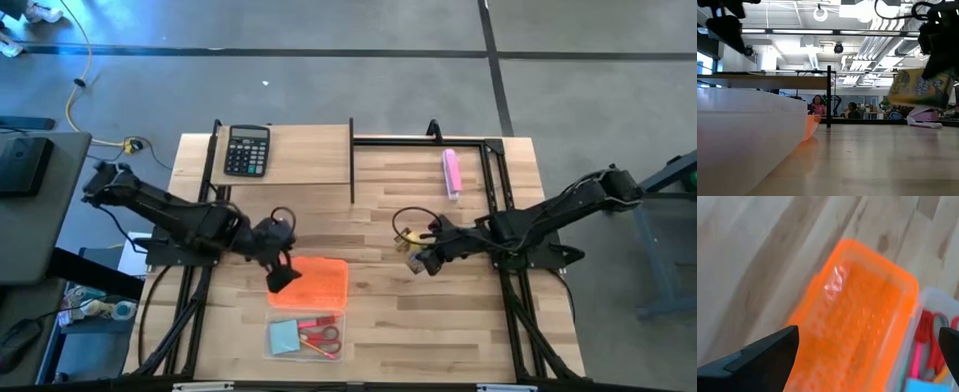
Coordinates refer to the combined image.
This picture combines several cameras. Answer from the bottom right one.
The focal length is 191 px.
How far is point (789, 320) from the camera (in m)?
0.245
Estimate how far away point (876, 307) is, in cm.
28.3
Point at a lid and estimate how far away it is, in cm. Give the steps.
Location: (854, 325)
Opposite edges: (792, 314), (897, 353)
Span in pixels = √((897 − 792)² + (353 − 314)²) = 112 px
Actual span ≈ 14.9 cm
Depth = focal length × actual span / span in pixels = 191 × 14.9 / 112 = 25.4 cm
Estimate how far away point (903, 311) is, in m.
0.289
